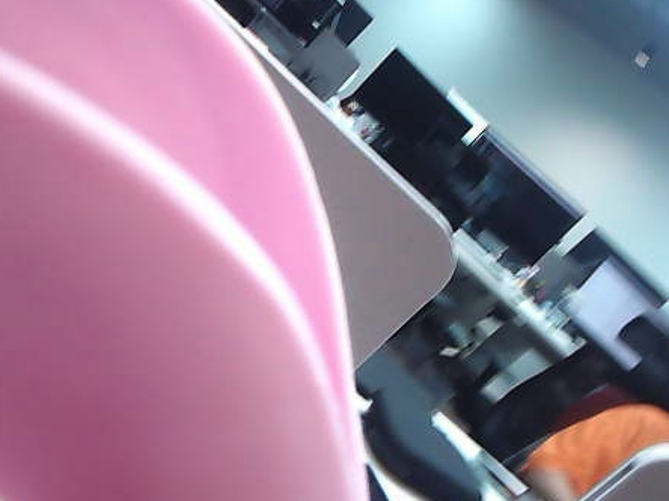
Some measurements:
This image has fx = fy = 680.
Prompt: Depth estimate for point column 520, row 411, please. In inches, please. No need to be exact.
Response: 99 in

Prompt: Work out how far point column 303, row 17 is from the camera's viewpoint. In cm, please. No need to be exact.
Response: 328 cm

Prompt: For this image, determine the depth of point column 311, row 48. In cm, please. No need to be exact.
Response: 333 cm

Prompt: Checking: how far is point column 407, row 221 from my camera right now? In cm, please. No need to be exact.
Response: 45 cm

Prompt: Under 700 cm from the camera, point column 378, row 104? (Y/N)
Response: Y

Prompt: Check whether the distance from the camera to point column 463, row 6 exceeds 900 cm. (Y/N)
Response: N

